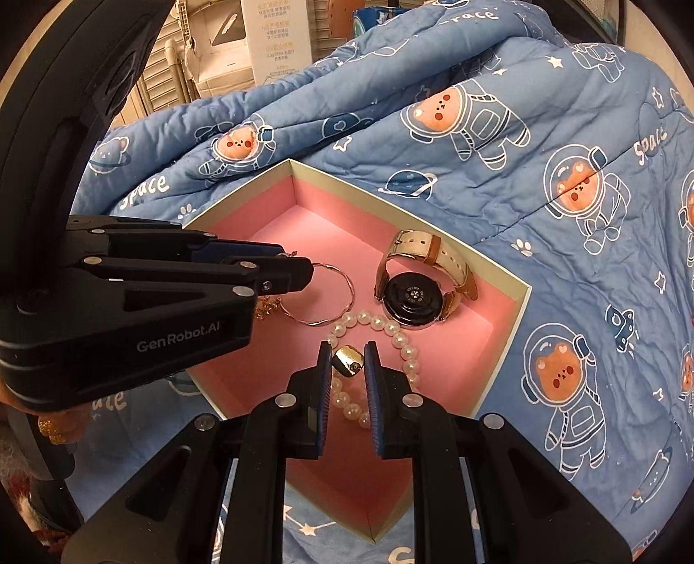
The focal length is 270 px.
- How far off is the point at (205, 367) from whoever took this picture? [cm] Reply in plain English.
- The camera is separated from the point at (205, 367) by 14.6cm.
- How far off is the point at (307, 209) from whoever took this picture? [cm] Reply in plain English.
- The camera is separated from the point at (307, 209) by 22.9cm.
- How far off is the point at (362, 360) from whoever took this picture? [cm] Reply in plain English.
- The camera is separated from the point at (362, 360) by 11.4cm.
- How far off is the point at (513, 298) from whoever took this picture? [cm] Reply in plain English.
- The camera is separated from the point at (513, 298) by 13.7cm.
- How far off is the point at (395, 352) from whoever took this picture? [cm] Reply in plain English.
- The camera is separated from the point at (395, 352) by 15.6cm.
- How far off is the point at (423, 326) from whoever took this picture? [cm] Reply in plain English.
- The camera is separated from the point at (423, 326) by 16.3cm.
